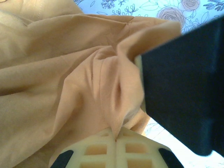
### Work out how much the end effector should move sideways and vertically to point at the cloth located at [117, 119]. Answer in m. Round it.
right 0.00 and up 0.02

### In which direction and by how much should the end effector translate sideways to align with the black block located at [182, 88]? Answer in m. Round it.
right 0.03

### Depth reading at the cloth located at [117, 119]? Answer in m. Round it.
0.08

### Range to the black block located at [182, 88]? Answer in m. Round it.
0.06

